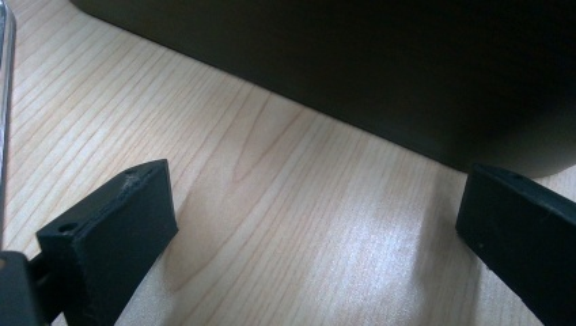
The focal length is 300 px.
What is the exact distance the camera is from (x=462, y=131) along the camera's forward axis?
86mm

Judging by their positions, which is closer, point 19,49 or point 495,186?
point 495,186

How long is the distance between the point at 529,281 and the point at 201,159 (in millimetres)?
98

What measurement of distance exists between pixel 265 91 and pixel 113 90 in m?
0.062

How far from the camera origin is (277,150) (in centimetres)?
10.7

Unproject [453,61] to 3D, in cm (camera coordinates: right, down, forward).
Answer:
(4.0, -2.4, 7.0)

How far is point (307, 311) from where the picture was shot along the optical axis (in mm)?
85

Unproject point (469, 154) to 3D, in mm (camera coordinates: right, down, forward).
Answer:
(58, -3, 93)

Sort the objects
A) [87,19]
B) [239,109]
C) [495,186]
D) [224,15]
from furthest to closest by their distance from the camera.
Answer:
[87,19] > [239,109] > [224,15] > [495,186]

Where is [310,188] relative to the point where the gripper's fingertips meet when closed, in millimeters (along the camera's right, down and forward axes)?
(-3, 2, -11)

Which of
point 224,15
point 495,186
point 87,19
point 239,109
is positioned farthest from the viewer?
point 87,19

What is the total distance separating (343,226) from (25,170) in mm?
113

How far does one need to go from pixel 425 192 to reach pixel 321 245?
4.1cm

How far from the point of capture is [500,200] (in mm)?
70

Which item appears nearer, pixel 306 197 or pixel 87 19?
pixel 306 197

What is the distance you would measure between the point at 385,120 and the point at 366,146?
0.013 metres

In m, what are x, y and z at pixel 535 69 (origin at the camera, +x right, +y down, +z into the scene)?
(0.053, -0.020, 0.062)

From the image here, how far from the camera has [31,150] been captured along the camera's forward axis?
107 millimetres

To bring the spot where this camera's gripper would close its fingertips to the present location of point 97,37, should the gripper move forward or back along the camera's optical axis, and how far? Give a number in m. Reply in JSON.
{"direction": "forward", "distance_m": 0.018}

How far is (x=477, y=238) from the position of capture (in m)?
0.078

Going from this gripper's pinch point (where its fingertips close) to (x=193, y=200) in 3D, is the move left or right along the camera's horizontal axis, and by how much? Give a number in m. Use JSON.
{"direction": "left", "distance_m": 0.042}

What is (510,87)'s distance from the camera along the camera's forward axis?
0.068m

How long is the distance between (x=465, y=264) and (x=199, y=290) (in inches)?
3.23

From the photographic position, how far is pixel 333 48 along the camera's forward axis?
84 millimetres

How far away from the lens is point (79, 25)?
0.440ft

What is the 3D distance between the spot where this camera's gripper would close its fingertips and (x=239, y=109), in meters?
0.040

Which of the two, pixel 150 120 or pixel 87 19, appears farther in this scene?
pixel 87 19
